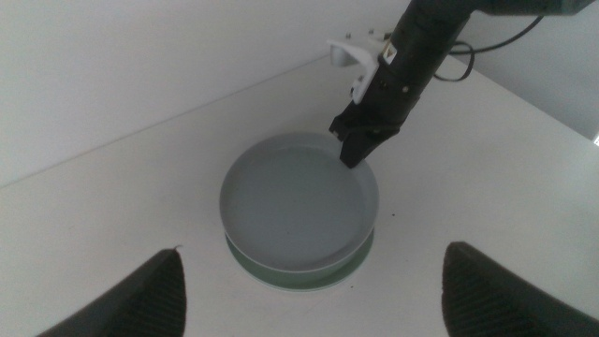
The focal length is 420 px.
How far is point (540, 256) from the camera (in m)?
0.536
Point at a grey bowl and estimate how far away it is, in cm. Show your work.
Position in the image: (299, 196)
Edges: (219, 209), (377, 209)
Size in the image = 377 - 219 = 158 px
Actual size ~ 18.4 cm
Depth = focal length * actual size / size in the image = 420 * 18.4 / 158 = 48.9 cm
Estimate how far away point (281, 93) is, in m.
0.764
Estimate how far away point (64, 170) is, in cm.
61.7
